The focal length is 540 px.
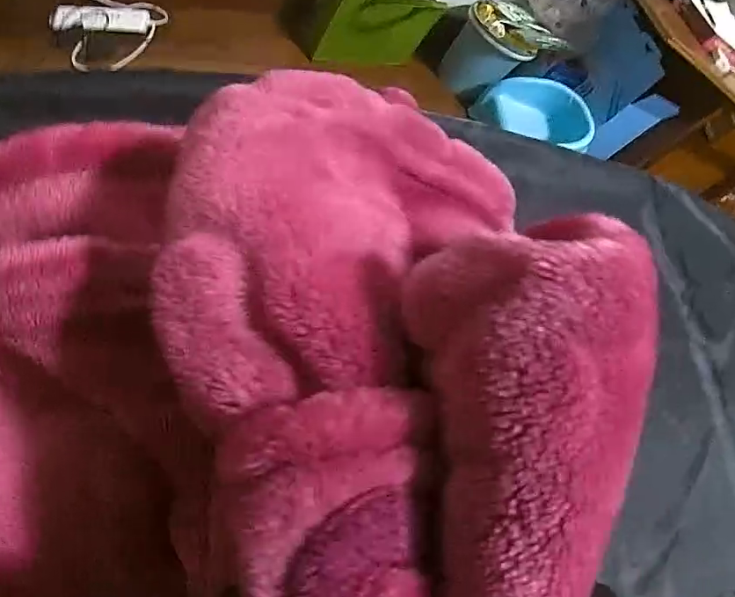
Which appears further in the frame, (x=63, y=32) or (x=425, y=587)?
(x=63, y=32)

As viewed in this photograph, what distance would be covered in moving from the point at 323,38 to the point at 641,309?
139.4 centimetres

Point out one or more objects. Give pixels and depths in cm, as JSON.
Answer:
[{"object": "dark grey sheet", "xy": [717, 433], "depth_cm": 34.6}, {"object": "green bag", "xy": [374, 19], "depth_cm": 127.0}, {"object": "thick magenta fleece garment", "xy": [339, 327], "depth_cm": 9.9}, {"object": "power strip", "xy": [102, 19], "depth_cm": 109.0}, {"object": "blue basin", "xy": [537, 116], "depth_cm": 141.7}]

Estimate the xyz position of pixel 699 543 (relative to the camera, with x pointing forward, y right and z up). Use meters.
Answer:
(0.296, 0.232, -0.164)

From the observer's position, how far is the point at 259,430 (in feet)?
0.302

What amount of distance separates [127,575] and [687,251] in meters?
0.468

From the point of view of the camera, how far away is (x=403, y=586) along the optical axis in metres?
0.081

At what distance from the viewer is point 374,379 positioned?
9.7 cm

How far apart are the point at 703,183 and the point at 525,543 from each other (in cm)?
188.7

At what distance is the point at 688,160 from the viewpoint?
1.412 metres

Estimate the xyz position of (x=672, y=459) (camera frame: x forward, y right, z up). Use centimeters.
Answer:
(31.1, 20.6, -10.3)

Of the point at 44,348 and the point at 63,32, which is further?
the point at 63,32

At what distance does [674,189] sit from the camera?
0.441 meters

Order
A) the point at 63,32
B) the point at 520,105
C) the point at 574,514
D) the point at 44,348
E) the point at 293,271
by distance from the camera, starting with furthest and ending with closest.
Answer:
the point at 520,105
the point at 63,32
the point at 44,348
the point at 293,271
the point at 574,514

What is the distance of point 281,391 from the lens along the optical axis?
97 mm

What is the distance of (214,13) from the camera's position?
4.200 ft

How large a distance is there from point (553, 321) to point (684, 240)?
0.423 meters

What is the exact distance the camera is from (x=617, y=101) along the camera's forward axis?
131.1cm
